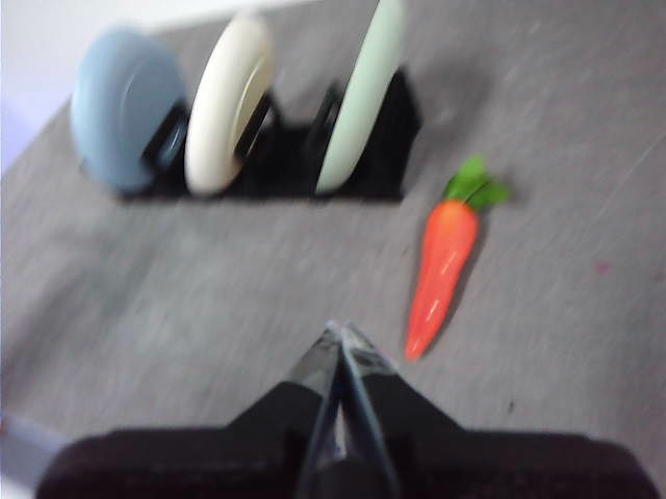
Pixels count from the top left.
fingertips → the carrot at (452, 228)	11.0 in
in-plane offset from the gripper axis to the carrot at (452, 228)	right: 3.7 in and down: 2.1 in
